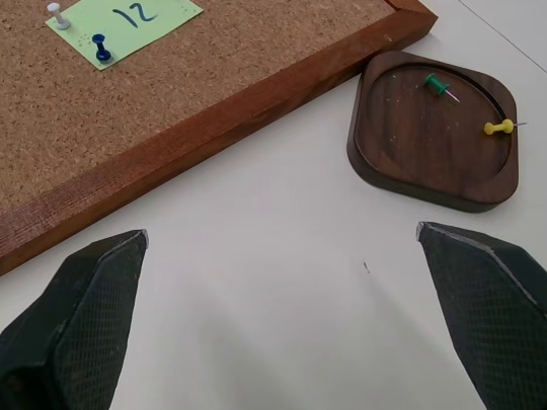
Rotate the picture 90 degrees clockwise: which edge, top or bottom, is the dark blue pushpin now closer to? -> Top.
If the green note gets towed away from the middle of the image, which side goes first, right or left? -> Left.
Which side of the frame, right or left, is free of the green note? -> Right.
